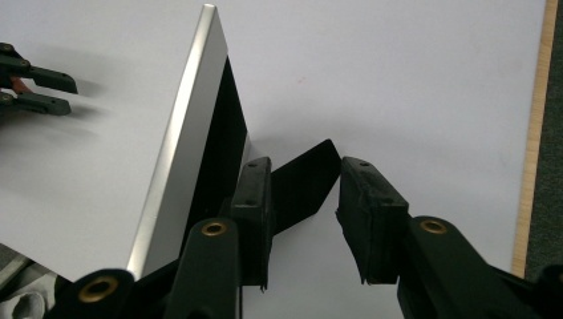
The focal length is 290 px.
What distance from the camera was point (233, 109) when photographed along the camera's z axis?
188 mm

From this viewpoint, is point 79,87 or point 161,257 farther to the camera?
point 79,87

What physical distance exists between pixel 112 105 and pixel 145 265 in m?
0.29

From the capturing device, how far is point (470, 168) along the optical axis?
22.3 cm

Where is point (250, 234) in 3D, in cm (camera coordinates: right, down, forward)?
(-0.8, 1.9, 7.5)

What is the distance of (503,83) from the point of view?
24.0 cm

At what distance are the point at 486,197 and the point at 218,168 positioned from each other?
197mm

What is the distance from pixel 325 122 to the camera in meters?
0.26

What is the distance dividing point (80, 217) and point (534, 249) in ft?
3.09

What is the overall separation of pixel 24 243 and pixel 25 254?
0.01 meters

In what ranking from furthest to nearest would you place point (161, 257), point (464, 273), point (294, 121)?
point (294, 121), point (161, 257), point (464, 273)

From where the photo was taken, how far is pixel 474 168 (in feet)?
0.73

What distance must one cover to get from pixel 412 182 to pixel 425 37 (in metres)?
0.14

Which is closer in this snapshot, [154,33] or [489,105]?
[489,105]

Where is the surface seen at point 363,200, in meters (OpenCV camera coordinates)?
(0.023, 0.011, 0.079)

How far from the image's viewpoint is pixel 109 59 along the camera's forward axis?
35.8 cm

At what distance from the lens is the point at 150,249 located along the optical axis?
0.10m

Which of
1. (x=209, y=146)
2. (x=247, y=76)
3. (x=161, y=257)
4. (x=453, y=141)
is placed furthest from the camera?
(x=247, y=76)

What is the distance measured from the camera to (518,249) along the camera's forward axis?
20.0 centimetres

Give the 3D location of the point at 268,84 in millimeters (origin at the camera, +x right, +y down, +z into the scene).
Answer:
(-11, -77, 292)

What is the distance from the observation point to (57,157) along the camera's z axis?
0.32 metres

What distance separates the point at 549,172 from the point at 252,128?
873 mm

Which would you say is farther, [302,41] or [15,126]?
[15,126]
